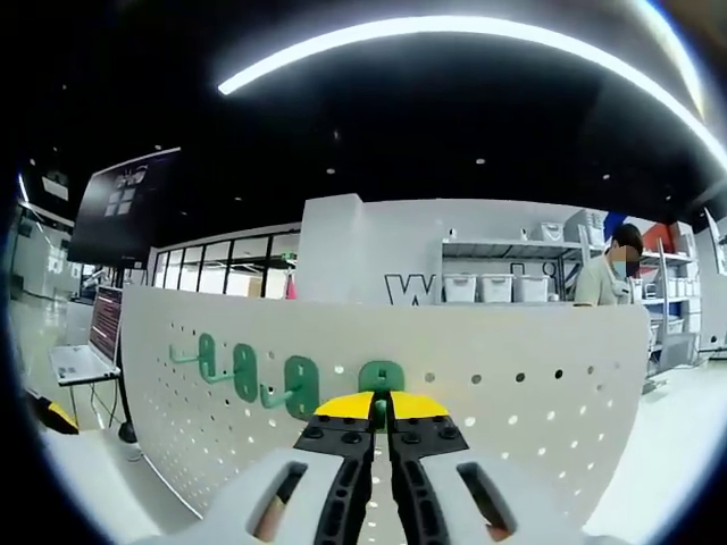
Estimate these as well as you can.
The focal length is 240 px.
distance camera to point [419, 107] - 169 cm
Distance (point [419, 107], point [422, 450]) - 228 cm
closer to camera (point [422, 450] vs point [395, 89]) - point [422, 450]
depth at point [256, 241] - 393 cm
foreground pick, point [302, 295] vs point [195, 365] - point [195, 365]
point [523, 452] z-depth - 10 cm
